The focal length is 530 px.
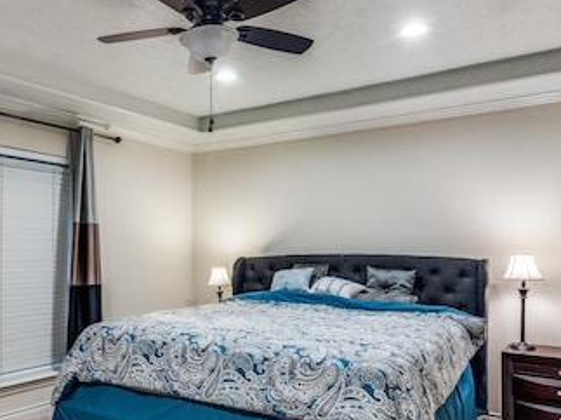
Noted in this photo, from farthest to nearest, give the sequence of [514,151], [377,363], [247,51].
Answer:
[514,151] → [247,51] → [377,363]

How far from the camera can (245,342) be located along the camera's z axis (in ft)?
8.57

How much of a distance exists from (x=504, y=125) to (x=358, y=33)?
1.63 metres

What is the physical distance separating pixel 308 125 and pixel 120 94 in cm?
170

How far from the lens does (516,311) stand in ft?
14.0

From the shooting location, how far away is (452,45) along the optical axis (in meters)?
3.69

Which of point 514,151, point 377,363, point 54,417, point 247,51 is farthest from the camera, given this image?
point 514,151

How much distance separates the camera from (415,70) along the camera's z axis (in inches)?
163

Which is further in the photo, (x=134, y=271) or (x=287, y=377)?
(x=134, y=271)

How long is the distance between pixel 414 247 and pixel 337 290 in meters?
0.80

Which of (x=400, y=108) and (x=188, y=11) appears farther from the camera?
(x=400, y=108)

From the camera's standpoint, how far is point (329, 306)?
4.11 metres

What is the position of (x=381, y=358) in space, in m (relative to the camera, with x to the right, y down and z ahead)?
(0.42, 0.64, 2.35)

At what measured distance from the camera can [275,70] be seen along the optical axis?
157 inches

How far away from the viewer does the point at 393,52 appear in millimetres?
3771

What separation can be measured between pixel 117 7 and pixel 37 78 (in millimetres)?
1134

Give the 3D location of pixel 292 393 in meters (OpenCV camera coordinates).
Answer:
(0.05, 0.81, 2.33)

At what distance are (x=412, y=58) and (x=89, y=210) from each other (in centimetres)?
265

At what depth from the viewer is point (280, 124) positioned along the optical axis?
4.92 meters

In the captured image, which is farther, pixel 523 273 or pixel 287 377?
pixel 523 273

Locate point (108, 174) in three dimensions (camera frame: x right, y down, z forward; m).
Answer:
(-1.57, -0.32, 4.69)

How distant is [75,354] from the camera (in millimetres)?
3002

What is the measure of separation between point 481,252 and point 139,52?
9.71 feet
